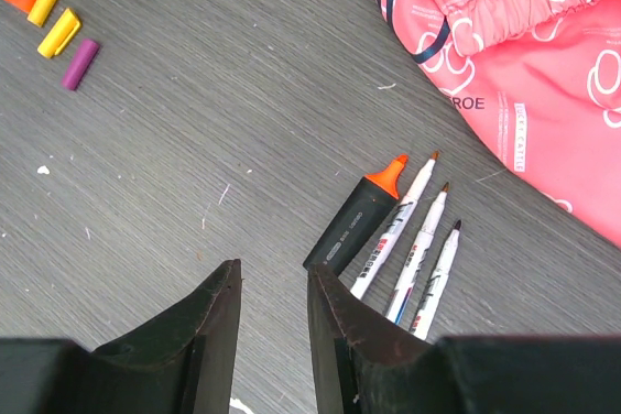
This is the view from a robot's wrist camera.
What distance separates the orange-tipped black pen at (374,197) from the camera? Answer: 27.9 cm.
For the next grasp on the white pen at (406,208), shift left or shift right? Answer: My answer: right.
Would a 25 cm advance of the TCP along its approach vector fall short of the white pen at (406,208)? Answer: nope
In which lateral direction, left or right, does the orange-tipped black pen at (374,197) sit relative to the gripper? Answer: I'm going with right.
